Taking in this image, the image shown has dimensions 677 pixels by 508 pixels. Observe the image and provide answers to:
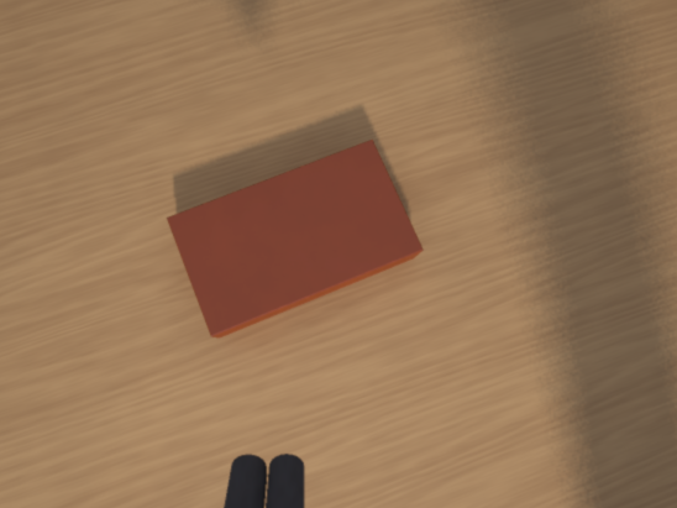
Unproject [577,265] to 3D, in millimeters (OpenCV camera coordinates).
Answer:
(185, 10, 367)

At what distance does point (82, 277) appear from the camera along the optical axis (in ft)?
1.105

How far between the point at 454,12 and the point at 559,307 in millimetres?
260

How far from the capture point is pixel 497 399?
0.340 meters

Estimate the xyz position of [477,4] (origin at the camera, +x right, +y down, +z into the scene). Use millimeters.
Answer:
(118, -212, 411)

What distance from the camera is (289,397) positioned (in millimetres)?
329

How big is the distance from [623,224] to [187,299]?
1.132ft

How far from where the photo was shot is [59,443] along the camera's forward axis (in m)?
0.311

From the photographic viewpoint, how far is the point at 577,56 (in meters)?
0.407

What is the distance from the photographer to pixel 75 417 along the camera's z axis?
12.41 inches

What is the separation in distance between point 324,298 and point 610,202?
0.793 ft

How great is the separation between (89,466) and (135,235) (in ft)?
0.555

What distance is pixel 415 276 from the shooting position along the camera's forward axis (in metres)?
0.355

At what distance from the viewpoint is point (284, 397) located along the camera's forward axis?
0.329 m

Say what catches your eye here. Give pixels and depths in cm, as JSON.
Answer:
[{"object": "box", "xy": [293, 239], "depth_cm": 32.2}]
